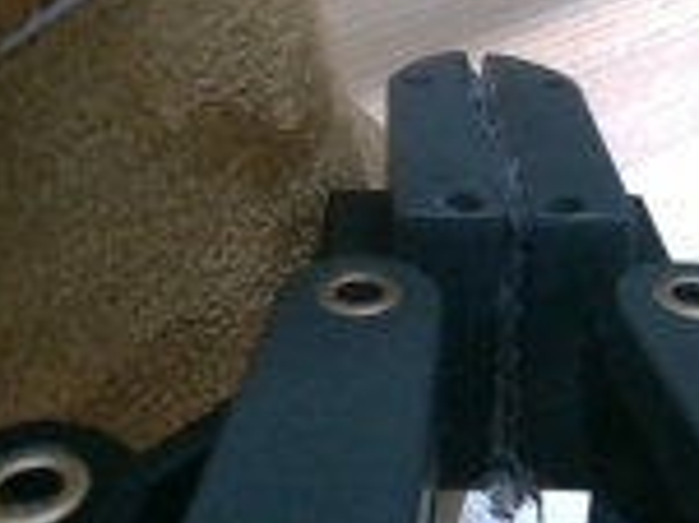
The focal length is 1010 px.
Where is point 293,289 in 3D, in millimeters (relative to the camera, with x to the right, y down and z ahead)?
(-4, 2, 78)

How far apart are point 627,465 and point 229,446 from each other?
3.4 cm

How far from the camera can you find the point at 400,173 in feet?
0.296

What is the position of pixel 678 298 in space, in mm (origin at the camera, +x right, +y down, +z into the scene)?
(26, 3, 78)

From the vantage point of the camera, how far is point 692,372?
68 mm

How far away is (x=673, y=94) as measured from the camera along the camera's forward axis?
0.179m

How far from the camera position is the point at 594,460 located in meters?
0.087

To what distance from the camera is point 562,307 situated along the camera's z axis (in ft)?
0.282

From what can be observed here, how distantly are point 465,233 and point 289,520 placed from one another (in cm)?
3.4

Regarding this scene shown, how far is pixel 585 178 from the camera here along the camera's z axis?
0.090 m

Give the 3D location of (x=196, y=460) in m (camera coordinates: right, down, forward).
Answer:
(-0.010, 0.014, 0.072)

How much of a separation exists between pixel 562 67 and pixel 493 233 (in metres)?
0.109

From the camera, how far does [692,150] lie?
0.568ft

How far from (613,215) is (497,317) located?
13 millimetres

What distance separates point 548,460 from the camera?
3.55 inches

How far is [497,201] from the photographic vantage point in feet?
0.281

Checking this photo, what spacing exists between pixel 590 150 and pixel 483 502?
0.068 metres
